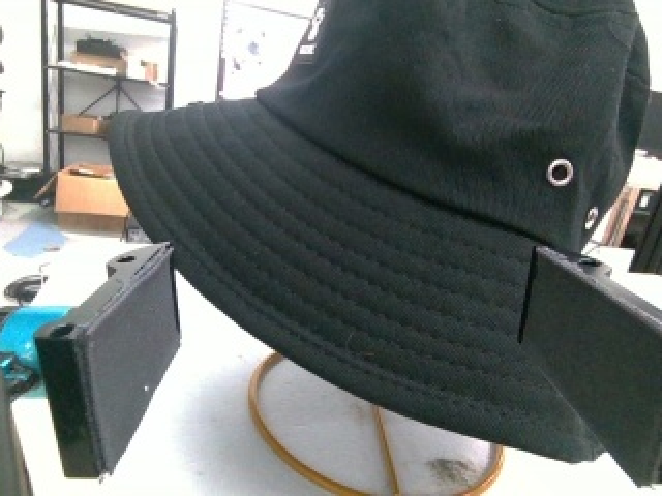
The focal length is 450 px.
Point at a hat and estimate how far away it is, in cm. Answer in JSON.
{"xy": [356, 195], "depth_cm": 15.8}
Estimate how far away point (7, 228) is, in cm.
236.3
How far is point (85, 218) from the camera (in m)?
2.519
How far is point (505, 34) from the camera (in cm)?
16.1
